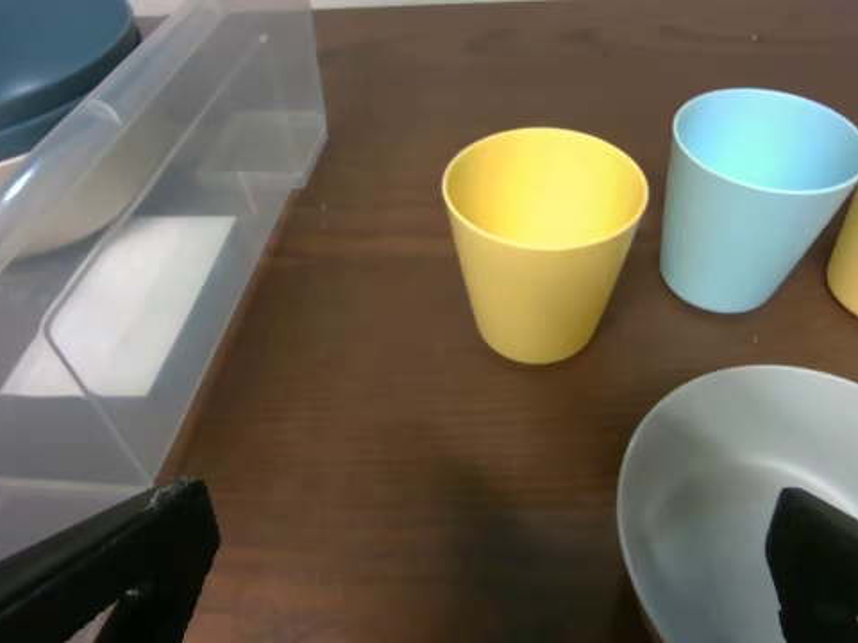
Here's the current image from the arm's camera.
Q: Which side of the fingers is the white bowl @ (760, 429) on, and how far over?
A: 10.4 centimeters right, approximately.
Q: How far in front of the tool tip does the white bowl @ (760, 429) sit along the gripper's axis, ignoring sideways offset?
A: Approx. 10.9 centimeters.
